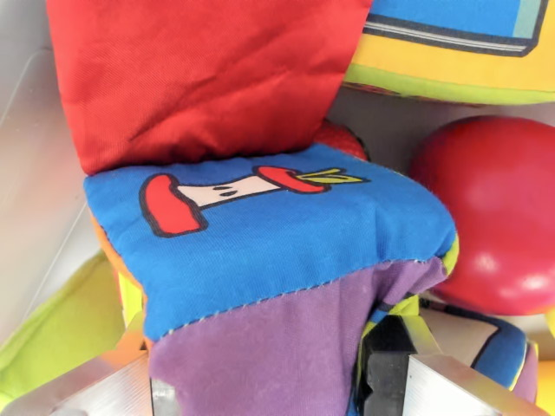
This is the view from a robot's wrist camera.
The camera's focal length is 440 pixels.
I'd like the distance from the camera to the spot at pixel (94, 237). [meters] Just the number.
0.207
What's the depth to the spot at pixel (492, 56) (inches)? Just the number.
4.6
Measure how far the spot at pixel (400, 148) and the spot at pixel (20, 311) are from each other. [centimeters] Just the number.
18.5
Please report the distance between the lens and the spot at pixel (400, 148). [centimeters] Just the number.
19.9
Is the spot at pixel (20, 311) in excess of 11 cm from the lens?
Yep
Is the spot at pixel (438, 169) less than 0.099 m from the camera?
Nope
